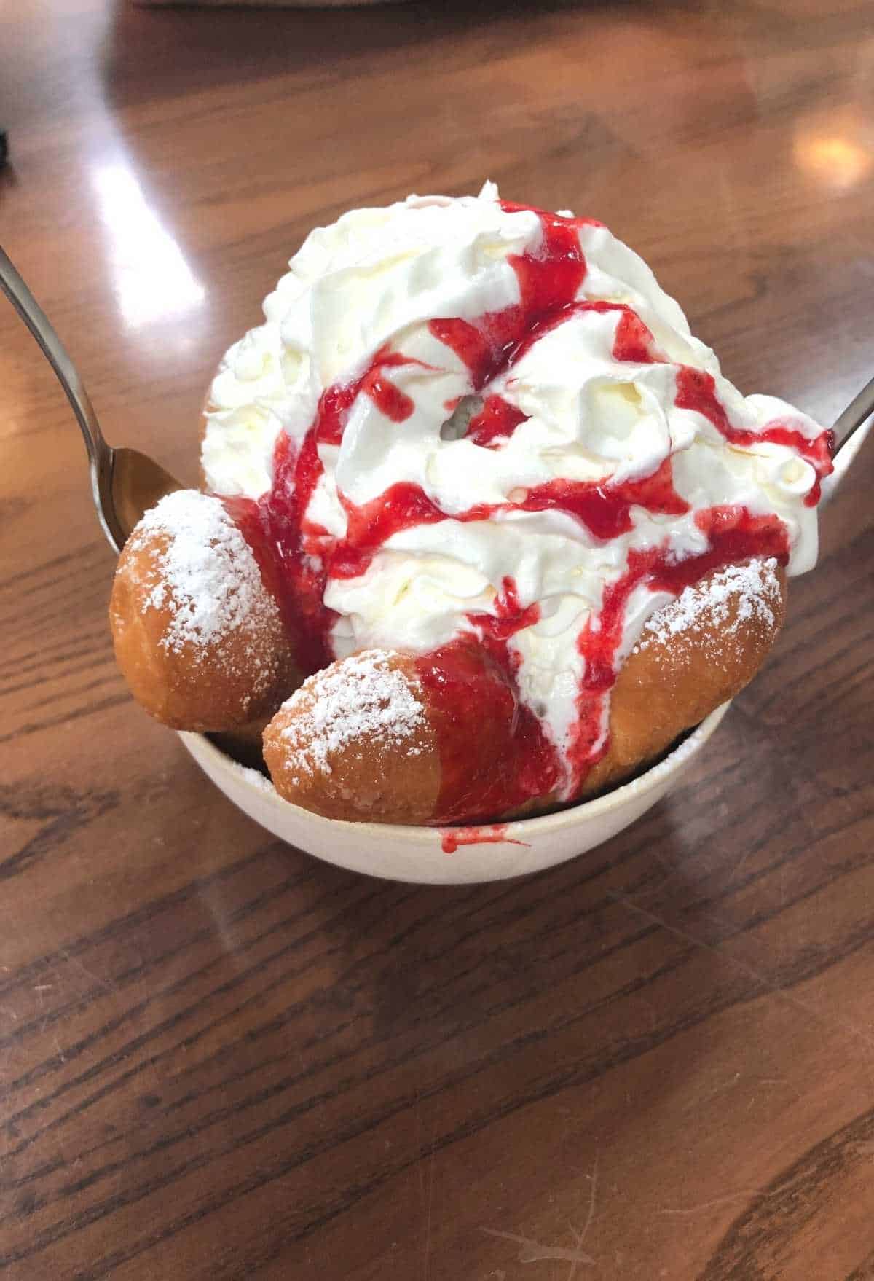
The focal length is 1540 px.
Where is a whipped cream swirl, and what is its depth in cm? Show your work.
Position in the image: (500, 434)
Edge pixels: (238, 342), (811, 552)
Apparent span = sqrt((811 - 238)**2 + (552 - 342)**2) = 610 px
True span ~ 14.8 cm
Distance from the camera = focal length * true span / apparent span = 1540 * 14.8 / 610 = 37.4 cm
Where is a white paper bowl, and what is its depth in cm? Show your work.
Position in the image: (432, 841)
Edge pixels: (248, 815), (659, 799)
Apparent span = sqrt((659 - 248)**2 + (815 - 799)**2) = 411 px
True span ~ 9.8 cm
Distance from the camera = focal length * true span / apparent span = 1540 * 9.8 / 411 = 36.7 cm
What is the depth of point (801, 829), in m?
0.43
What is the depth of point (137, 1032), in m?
0.39
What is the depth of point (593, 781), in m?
0.37
